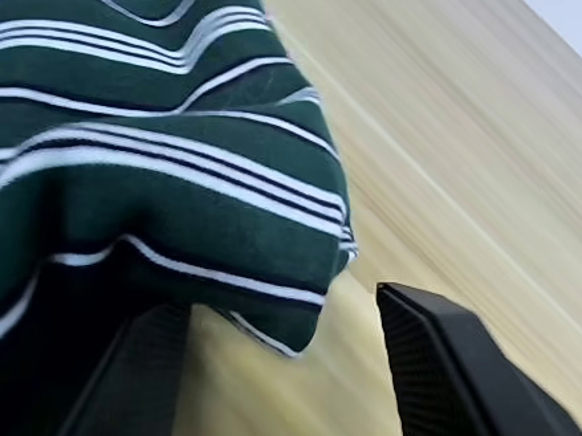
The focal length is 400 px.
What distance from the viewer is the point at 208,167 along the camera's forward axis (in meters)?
0.073

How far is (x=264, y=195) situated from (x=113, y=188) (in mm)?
26

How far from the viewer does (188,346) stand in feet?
0.293

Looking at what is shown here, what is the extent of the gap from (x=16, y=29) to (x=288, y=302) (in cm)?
9.9

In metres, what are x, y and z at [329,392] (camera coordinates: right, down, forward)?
(0.010, 0.045, 0.100)

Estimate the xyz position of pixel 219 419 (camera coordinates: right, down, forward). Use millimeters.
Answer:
(-16, 45, 87)

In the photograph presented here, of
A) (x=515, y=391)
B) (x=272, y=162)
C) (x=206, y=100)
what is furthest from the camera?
(x=206, y=100)

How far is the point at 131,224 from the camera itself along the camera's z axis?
0.229ft

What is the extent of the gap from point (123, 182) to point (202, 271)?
0.020m

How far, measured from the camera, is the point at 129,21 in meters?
0.127

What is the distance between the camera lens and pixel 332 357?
0.106 m

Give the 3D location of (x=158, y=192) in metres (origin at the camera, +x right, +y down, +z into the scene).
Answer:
(-0.023, -0.004, 0.069)

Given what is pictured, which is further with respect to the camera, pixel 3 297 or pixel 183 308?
pixel 183 308

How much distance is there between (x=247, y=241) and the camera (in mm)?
74

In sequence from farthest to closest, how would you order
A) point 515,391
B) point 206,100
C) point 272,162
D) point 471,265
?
point 471,265 → point 206,100 → point 272,162 → point 515,391

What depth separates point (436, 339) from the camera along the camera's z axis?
68 millimetres

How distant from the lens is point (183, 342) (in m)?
0.087

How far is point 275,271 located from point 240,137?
0.090 feet

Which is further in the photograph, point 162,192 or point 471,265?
point 471,265

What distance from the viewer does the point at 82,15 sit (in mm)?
118

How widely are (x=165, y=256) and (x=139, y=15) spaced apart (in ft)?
0.313

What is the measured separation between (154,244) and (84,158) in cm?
1.8
